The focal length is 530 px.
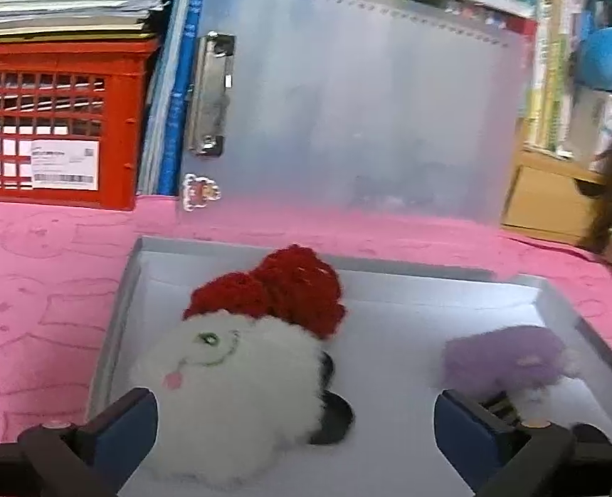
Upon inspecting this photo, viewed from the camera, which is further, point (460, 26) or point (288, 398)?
point (460, 26)

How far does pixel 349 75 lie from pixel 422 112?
8.0cm

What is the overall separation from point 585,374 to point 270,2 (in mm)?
371

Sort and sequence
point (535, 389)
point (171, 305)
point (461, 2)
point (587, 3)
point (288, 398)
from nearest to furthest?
point (288, 398) < point (535, 389) < point (171, 305) < point (461, 2) < point (587, 3)

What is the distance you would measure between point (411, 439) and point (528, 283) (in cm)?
19.1

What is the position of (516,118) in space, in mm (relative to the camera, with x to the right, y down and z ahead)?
(213, -133, 497)

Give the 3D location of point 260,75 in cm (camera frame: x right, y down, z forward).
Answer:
(-3.7, -14.4, 42.3)

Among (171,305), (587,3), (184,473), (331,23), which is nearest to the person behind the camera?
(184,473)

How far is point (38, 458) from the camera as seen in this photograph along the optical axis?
0.256 feet

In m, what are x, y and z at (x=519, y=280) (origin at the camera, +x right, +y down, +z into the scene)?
(0.163, 0.023, 0.382)

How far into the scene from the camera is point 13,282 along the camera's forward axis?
30.6 centimetres

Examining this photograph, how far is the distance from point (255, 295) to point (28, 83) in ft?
0.919

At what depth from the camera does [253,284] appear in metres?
0.274

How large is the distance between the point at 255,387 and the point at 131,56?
0.951ft

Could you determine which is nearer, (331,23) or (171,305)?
(171,305)

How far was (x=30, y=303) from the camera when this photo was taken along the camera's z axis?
29.0 cm

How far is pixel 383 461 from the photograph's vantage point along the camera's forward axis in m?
0.235

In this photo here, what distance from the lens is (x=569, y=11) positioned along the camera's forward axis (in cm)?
53.2

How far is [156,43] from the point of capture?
0.406 m

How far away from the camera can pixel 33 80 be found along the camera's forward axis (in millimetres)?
378

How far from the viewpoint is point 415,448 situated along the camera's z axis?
0.246m

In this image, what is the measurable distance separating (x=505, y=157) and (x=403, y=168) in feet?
0.372
